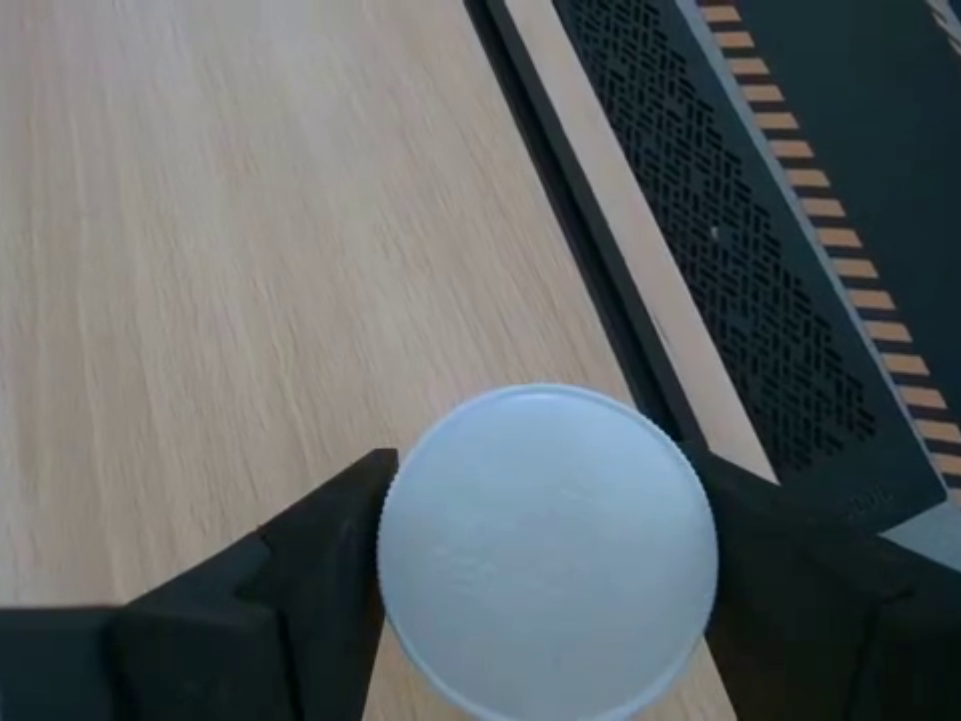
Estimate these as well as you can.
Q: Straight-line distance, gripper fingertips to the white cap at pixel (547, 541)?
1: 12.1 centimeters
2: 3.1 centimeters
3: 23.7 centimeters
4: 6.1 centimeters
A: 2
